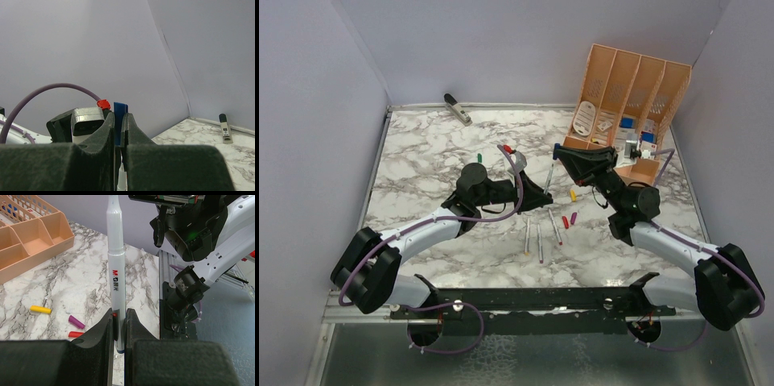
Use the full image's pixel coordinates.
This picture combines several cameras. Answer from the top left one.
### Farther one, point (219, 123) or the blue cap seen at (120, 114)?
Point (219, 123) is deeper.

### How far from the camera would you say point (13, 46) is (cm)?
62.7 cm, roughly.

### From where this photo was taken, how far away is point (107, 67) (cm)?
I'd estimate 76.6 cm.

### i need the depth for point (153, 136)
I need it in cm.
Roughly 87.7 cm.

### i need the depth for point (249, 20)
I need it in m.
0.476 m.

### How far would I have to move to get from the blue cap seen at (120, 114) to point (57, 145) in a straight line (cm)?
I'd say 9.9 cm.

